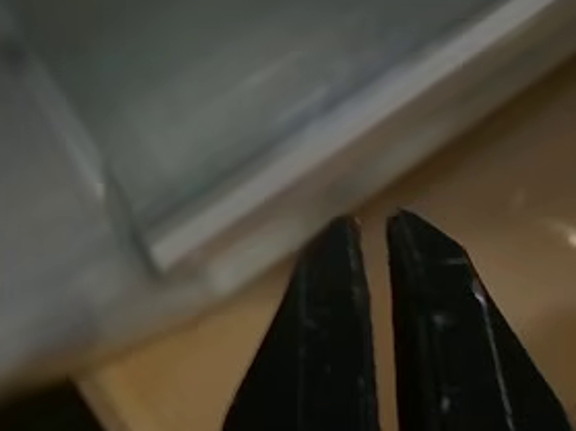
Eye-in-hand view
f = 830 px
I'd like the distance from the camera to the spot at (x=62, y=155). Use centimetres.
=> 37.7 centimetres
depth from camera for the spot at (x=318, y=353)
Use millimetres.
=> 79 millimetres
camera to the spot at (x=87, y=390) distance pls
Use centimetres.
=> 65.5 centimetres
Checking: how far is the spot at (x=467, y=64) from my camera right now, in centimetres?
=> 35.4 centimetres
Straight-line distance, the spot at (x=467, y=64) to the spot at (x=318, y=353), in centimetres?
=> 29.6 centimetres
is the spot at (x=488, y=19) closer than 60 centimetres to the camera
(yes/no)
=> yes
